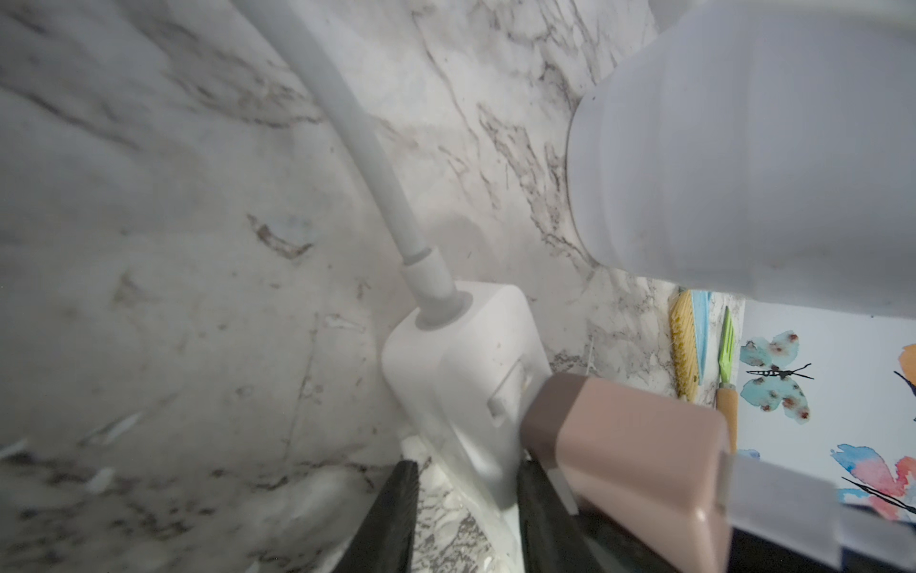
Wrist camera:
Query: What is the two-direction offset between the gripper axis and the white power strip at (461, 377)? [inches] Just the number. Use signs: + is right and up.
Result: [+0.0, +1.4]
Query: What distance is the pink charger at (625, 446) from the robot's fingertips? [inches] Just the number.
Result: 1.8
